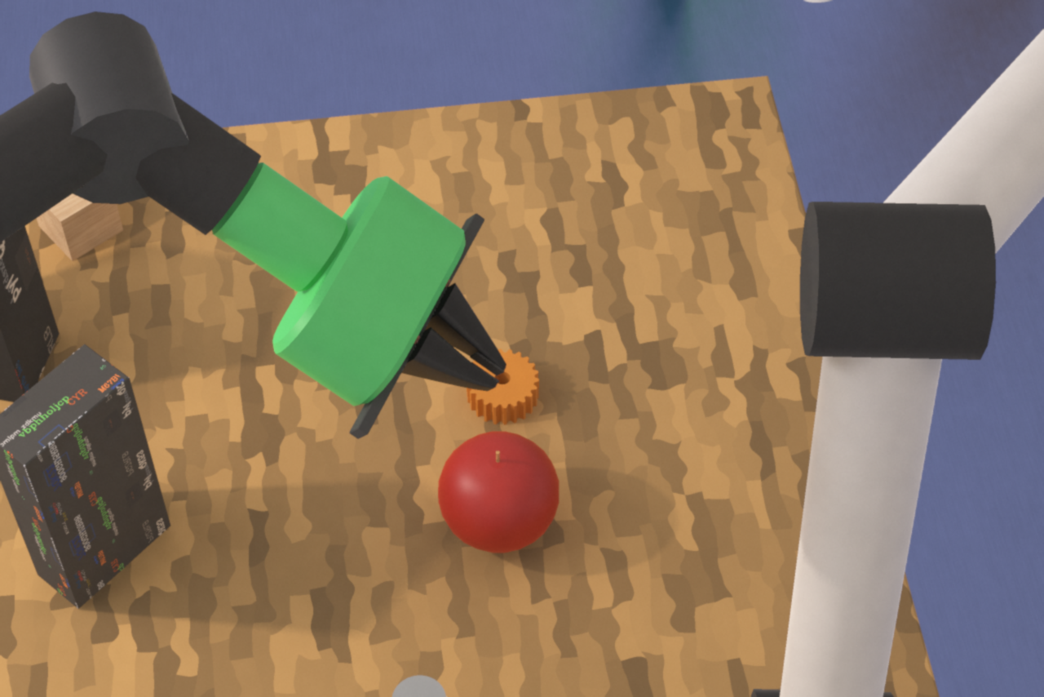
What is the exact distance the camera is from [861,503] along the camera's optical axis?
96.7cm

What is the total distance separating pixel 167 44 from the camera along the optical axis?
274.5 centimetres

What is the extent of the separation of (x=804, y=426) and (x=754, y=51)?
4.610 ft

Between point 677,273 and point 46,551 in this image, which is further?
point 677,273

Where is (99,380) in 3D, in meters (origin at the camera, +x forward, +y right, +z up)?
(1.221, -0.260, -0.020)

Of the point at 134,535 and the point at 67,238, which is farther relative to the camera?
the point at 67,238

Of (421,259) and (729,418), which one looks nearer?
(421,259)

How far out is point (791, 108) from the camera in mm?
2666

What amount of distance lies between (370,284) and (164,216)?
63.2cm

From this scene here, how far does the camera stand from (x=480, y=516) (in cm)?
129.6

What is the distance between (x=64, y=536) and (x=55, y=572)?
0.165ft

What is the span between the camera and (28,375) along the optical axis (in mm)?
1416

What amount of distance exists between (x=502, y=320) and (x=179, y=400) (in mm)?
242

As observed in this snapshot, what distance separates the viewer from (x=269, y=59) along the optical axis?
2726 mm

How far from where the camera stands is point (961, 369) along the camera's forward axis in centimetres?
240.6

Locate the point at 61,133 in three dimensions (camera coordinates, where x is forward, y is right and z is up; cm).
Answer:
(87.9, -20.4, 9.5)

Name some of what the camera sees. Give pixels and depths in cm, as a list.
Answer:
- gear (508, 392): 140.2 cm

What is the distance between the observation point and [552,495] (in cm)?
131.3
